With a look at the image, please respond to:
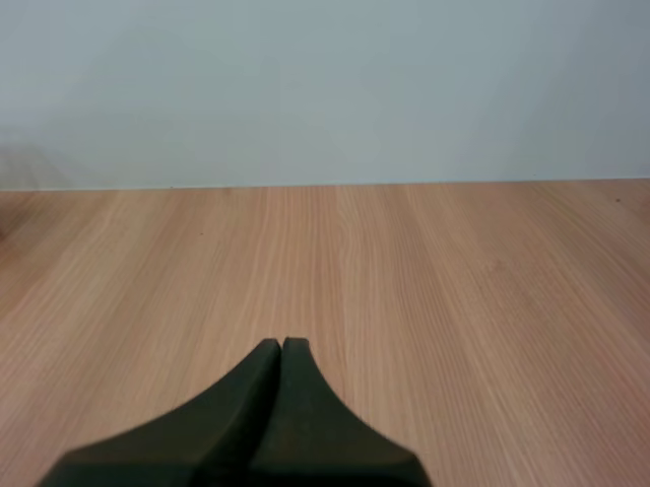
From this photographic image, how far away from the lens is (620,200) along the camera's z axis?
1.457 ft

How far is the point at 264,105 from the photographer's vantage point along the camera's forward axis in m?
0.427

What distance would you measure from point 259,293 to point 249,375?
24.0 cm

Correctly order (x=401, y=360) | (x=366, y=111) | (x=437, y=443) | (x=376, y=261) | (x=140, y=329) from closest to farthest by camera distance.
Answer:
1. (x=437, y=443)
2. (x=401, y=360)
3. (x=140, y=329)
4. (x=376, y=261)
5. (x=366, y=111)

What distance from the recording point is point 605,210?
1.396 feet

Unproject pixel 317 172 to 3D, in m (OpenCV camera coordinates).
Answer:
(-0.012, -0.090, 0.476)

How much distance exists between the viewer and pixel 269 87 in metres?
0.417

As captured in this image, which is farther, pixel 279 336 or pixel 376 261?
pixel 376 261

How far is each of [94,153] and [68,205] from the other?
0.221 feet

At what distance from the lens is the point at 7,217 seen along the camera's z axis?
429 mm

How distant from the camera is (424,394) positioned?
24.6cm

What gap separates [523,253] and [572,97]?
0.669ft

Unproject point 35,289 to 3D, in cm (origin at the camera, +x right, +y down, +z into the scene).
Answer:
(-24.8, 3.6, 33.0)

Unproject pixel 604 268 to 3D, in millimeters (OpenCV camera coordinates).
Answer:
(246, 18, 345)

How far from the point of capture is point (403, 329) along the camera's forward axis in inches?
11.42

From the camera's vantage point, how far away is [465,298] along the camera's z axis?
0.316 meters

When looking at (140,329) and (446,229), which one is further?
(446,229)

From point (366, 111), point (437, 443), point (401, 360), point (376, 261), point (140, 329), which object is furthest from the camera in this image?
point (366, 111)

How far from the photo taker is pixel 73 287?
1.091 ft

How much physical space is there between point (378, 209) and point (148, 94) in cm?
27.6

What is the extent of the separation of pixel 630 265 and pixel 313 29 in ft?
1.207

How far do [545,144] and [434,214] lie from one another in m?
0.172

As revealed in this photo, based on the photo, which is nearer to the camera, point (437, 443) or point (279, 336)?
point (437, 443)
